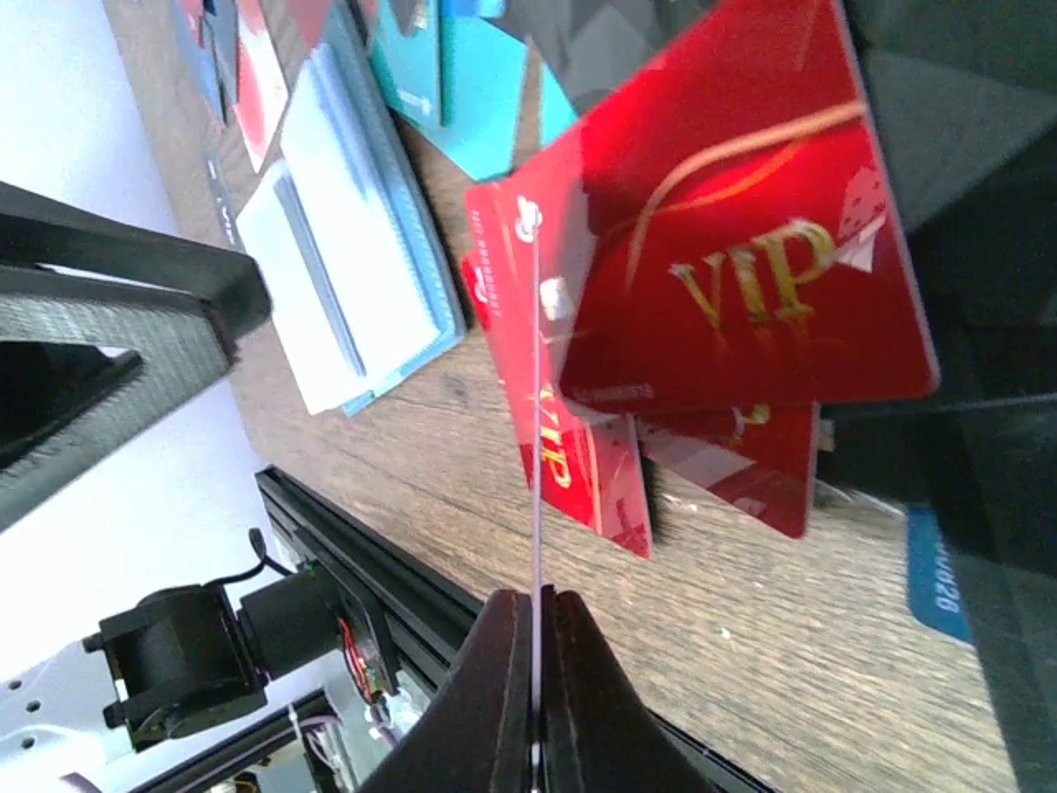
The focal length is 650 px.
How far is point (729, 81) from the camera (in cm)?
8.5
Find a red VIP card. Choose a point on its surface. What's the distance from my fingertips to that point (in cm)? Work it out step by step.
Where the fingertips would meet: pixel (536, 629), depth ≈ 9.5 cm
Red VIP card: pixel (710, 218), depth ≈ 9.5 cm
Ahead = object depth − fingertip depth = 9.5 − 9.5 = 0.0 cm
Right of the fingertips ≈ 2.6 cm
Down from the fingertips ≈ -6.1 cm
Distance = √(ahead² + right² + down²) = √(0.0² + 2.6² + (-6.1)²) = 6.6 cm
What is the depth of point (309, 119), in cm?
20.7
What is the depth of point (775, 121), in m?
0.082
